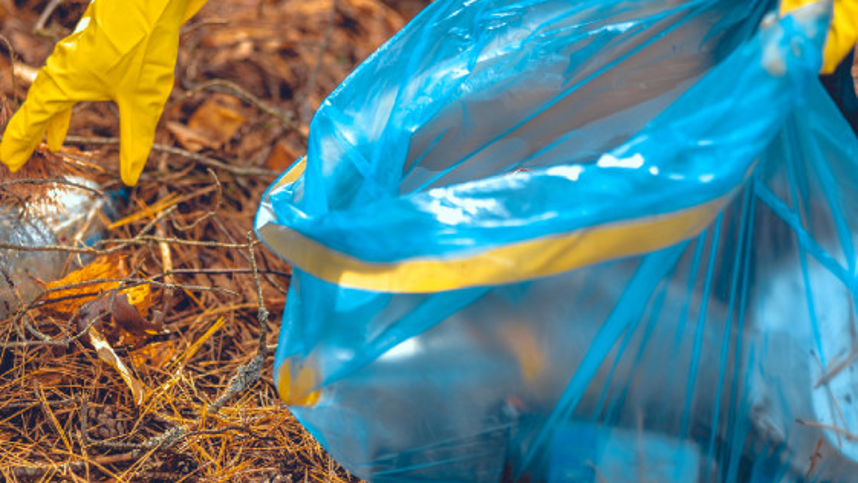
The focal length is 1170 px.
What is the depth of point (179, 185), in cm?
115.7
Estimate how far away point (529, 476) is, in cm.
80.4
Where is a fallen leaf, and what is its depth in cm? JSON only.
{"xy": [94, 286], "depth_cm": 99.8}
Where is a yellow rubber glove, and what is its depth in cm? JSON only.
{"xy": [133, 31], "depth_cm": 97.5}
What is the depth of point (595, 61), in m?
0.86
